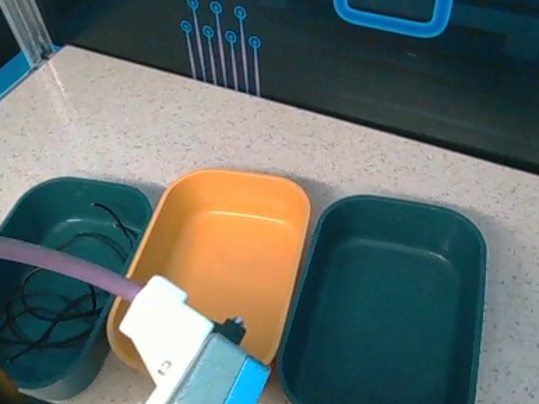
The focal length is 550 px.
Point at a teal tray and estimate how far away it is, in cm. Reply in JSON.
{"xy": [379, 358], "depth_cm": 52.8}
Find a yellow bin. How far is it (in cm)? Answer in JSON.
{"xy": [226, 229], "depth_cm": 64.2}
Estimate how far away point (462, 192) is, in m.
0.649
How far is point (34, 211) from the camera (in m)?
0.635
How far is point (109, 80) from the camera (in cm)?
85.0
